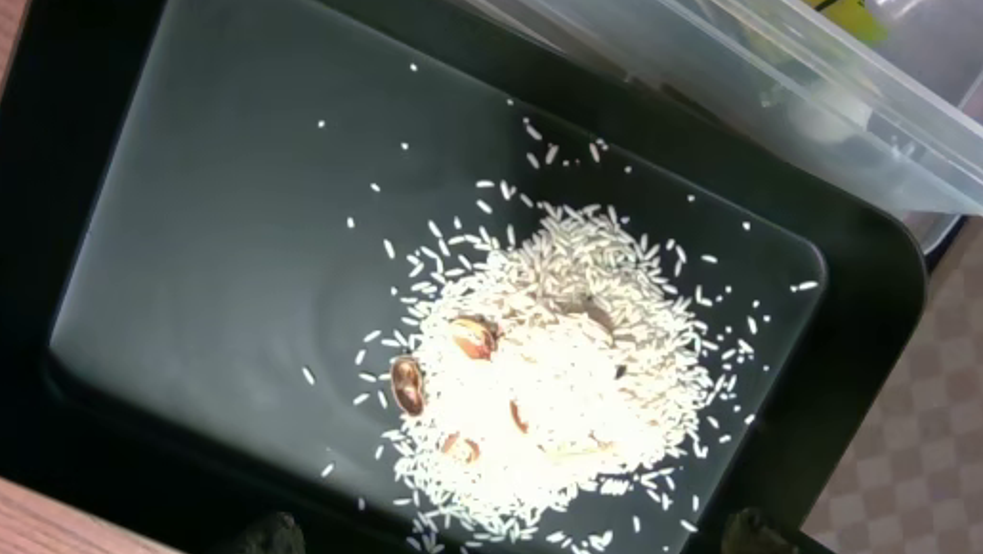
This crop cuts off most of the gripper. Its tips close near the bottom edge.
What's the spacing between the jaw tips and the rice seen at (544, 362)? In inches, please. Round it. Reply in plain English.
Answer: The distance separating the rice seen at (544, 362) from the fingertips is 5 inches.
